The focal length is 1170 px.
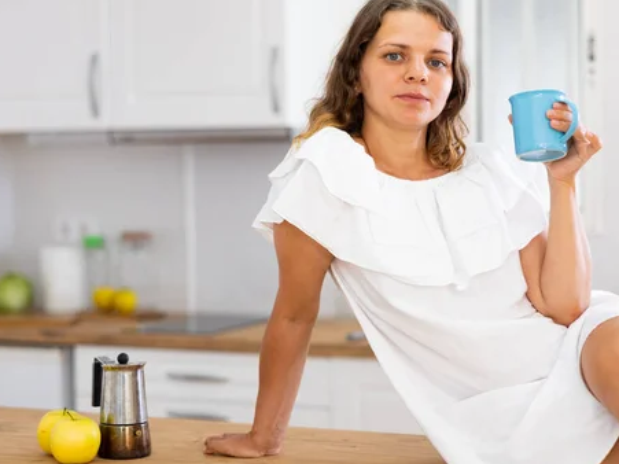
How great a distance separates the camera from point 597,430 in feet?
6.03

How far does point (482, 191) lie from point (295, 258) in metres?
0.36

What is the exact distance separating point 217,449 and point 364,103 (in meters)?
0.69

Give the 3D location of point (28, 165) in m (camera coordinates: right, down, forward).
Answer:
(-1.06, -0.25, 4.43)

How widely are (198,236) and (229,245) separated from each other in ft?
0.41

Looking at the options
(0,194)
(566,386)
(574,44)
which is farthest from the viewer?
(0,194)

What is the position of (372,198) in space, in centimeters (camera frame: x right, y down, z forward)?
(11, -6, 203)

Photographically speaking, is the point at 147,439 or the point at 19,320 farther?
the point at 19,320

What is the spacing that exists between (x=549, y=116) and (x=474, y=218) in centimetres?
34

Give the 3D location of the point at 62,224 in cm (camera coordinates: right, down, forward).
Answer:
(-92, -3, 436)

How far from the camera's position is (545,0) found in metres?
3.70

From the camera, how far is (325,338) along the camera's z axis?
135 inches

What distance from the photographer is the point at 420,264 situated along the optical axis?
6.58 feet

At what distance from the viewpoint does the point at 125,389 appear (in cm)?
206

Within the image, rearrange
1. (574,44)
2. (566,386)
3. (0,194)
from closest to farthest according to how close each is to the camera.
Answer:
(566,386)
(574,44)
(0,194)

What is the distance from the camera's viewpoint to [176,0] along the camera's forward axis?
3713 mm

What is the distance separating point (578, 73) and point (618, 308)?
6.36 ft

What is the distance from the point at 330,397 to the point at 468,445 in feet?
4.69

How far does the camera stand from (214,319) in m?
3.93

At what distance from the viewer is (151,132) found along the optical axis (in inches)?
151

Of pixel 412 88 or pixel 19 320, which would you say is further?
pixel 19 320

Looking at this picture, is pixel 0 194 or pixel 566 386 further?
pixel 0 194

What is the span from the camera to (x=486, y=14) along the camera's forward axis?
3725 millimetres
